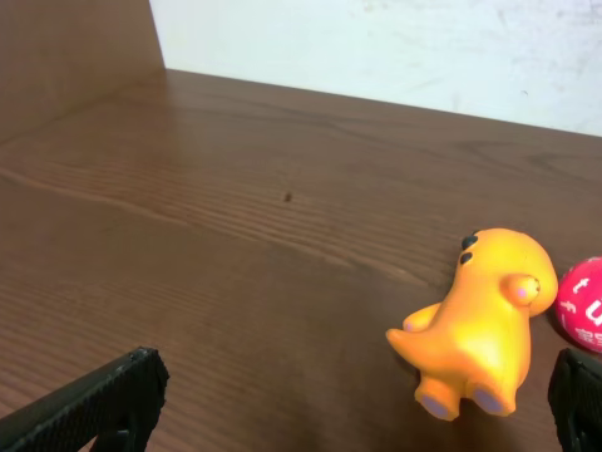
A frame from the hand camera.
(1) Judging by the camera image, is 'the gripper is not to the left of the orange dinosaur' false or true?
Solution: false
(2) Which way should the camera pan to push the orange dinosaur out of the frame as quickly as possible: right or left?
Solution: left
